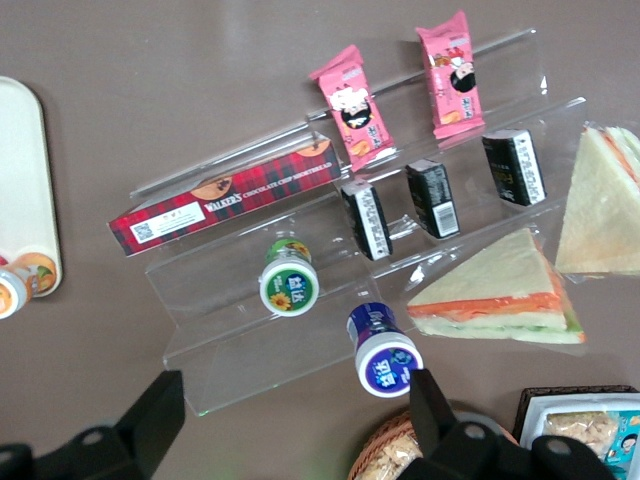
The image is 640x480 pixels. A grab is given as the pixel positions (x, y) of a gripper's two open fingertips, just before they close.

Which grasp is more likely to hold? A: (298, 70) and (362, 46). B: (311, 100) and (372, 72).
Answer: B

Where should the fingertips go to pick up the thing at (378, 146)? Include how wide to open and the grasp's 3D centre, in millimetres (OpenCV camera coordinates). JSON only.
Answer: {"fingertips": [[309, 94], [379, 103]], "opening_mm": 81, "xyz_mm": [23, -161, 439]}

